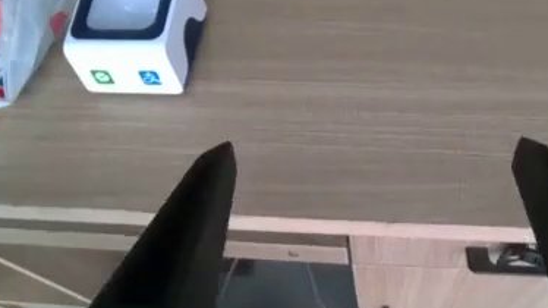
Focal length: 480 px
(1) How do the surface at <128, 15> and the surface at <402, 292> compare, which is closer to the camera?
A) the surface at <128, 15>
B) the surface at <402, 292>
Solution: A
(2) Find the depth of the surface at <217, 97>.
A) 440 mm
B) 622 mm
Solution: A
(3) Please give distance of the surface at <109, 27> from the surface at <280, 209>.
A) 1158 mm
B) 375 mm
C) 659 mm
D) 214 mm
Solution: D
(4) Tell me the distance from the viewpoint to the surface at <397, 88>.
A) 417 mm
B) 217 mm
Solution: A
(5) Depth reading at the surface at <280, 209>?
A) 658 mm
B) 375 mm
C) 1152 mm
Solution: B
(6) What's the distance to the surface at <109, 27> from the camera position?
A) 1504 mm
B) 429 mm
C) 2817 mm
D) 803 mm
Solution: B
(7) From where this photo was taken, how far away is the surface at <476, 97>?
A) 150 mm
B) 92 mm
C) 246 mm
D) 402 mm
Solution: D
